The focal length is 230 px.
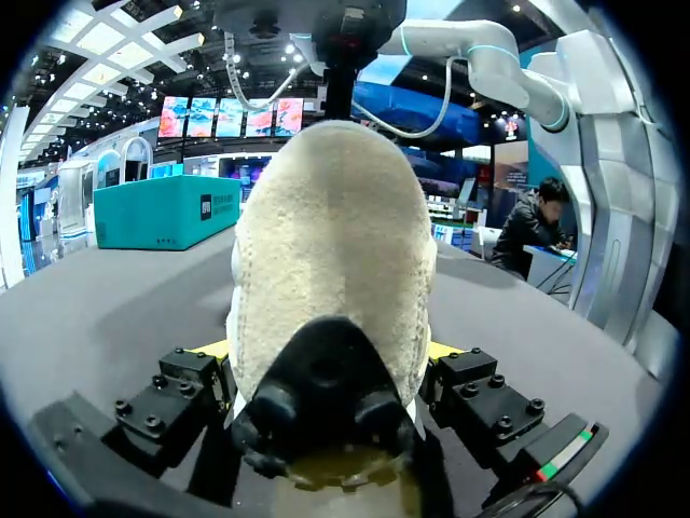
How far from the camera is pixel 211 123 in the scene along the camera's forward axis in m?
4.21

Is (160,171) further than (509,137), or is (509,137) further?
(160,171)

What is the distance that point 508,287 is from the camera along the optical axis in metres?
0.28

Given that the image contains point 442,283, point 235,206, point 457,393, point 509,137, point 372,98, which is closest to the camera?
point 457,393

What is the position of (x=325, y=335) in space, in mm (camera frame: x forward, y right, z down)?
(61, -4, 21)

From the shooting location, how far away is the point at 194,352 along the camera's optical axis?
0.249 feet

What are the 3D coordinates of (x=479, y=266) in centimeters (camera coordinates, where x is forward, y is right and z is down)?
(37.6, 27.0, 1.5)

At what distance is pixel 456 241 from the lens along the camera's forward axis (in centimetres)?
244.7

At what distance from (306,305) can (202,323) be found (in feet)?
0.50

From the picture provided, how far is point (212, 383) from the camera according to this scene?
2.72 inches

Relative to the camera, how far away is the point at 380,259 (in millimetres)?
68

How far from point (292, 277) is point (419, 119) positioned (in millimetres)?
2971

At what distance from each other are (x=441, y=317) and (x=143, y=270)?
39.6 cm

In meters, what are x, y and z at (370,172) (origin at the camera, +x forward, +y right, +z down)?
(0.068, 0.010, -0.027)

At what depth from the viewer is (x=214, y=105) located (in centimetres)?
404.6

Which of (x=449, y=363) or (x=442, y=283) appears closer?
(x=449, y=363)

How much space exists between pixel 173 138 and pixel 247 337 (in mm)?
6426

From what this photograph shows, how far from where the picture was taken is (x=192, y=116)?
3.98m

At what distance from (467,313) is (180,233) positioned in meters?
0.45

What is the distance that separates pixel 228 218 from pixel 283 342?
23.70 inches

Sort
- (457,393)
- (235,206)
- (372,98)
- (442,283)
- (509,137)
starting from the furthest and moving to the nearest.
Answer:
1. (509,137)
2. (372,98)
3. (235,206)
4. (442,283)
5. (457,393)

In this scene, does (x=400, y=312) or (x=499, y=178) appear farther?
(x=499, y=178)

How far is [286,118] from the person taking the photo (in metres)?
4.53
